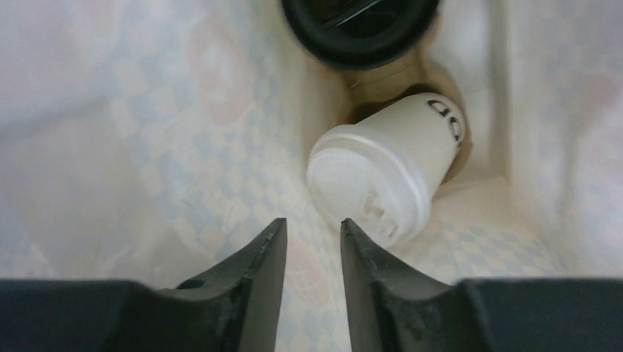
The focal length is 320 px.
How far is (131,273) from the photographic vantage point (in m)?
0.134

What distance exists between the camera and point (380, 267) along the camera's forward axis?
85 millimetres

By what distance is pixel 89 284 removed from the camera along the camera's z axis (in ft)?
0.109

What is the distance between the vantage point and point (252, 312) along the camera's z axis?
0.214 ft

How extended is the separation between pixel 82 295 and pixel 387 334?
0.046m

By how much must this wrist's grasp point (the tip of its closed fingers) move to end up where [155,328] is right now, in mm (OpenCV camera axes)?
(-16, -2, -116)

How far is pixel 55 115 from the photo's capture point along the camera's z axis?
0.403 feet

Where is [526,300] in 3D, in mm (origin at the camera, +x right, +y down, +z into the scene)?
(21, 12, 32)

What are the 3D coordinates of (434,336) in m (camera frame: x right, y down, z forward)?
(0.014, 0.019, 0.038)

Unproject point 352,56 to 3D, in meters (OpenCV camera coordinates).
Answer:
(0.026, -0.083, 0.215)

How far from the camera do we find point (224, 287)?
0.222 feet

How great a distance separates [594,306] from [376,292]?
36 mm

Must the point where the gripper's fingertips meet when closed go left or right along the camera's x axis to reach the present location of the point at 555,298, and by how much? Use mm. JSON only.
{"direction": "right", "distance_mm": 25}

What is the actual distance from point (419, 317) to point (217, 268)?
0.059 metres

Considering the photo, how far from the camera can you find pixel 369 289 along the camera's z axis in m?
0.065

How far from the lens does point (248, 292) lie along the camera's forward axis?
0.067 meters

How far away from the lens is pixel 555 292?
32 mm

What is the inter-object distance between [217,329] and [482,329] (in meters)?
0.040

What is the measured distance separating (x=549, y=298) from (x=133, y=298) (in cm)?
4.2

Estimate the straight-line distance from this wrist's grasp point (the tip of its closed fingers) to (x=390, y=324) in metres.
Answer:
0.101
